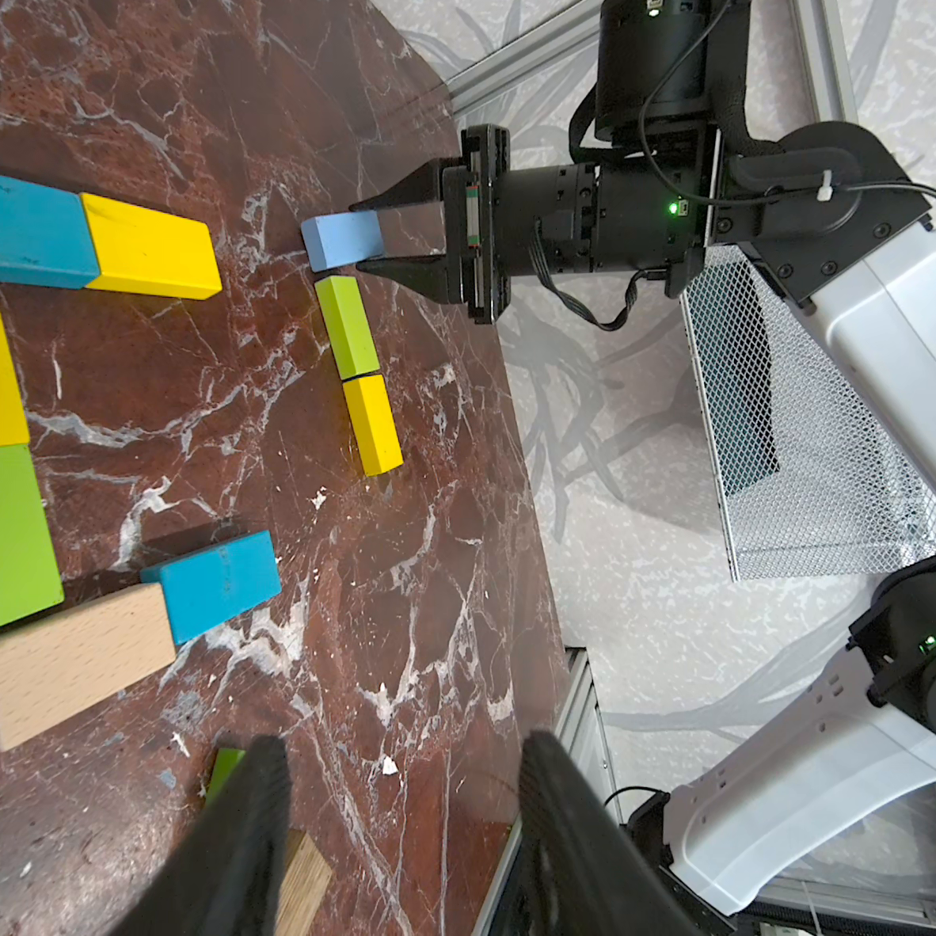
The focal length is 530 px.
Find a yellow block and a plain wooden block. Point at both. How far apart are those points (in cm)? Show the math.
Yellow block: at (152, 248), depth ≈ 22.4 cm
Plain wooden block: at (36, 673), depth ≈ 16.2 cm
Difference across the image ≈ 14.4 cm
Depth difference = 22.4 − 16.2 = 6.2 cm
Total distance = √(difference across the image² + depth difference²) = √(14.4² + 6.2²) = 15.7 cm
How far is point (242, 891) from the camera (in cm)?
7.1
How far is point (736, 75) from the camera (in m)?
0.257
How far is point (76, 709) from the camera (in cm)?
17.1
